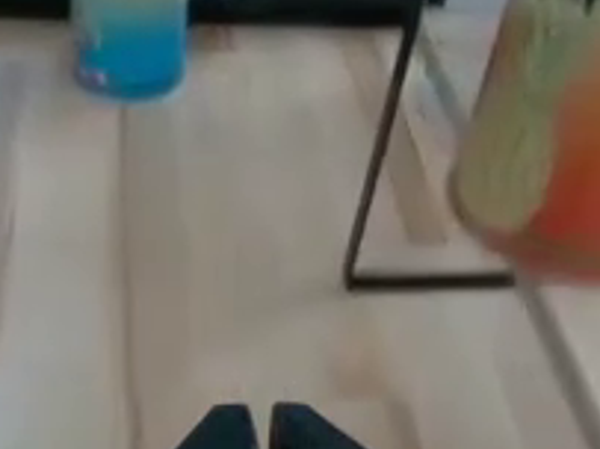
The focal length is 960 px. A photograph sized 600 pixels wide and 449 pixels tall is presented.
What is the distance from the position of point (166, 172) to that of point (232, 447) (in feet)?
1.411

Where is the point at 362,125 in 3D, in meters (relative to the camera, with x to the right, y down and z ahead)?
(0.034, -0.056, 0.571)

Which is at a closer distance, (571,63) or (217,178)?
(571,63)

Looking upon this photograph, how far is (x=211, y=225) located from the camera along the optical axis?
1.595ft

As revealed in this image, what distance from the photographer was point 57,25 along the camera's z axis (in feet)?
1.989

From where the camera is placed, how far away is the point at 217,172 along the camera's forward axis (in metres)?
0.519

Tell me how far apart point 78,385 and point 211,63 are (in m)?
0.259

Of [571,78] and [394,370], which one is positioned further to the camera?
[394,370]

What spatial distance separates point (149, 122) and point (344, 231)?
0.130 meters

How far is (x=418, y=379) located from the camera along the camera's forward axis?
43.2 centimetres

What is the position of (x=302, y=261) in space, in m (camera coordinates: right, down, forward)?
(0.000, 0.019, 0.477)

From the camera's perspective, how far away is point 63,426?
0.382 meters

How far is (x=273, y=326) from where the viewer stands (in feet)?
1.449

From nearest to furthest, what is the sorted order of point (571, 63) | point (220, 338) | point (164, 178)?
1. point (571, 63)
2. point (220, 338)
3. point (164, 178)

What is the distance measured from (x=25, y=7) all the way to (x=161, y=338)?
278 millimetres

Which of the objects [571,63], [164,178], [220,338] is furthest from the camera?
[164,178]

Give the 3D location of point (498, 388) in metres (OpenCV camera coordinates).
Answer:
(0.086, 0.073, 0.435)

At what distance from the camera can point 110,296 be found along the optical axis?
1.444ft

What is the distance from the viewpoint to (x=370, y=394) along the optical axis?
0.422m

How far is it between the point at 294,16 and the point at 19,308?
297 mm

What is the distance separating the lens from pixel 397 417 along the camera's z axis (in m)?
0.414

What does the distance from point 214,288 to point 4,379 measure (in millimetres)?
108
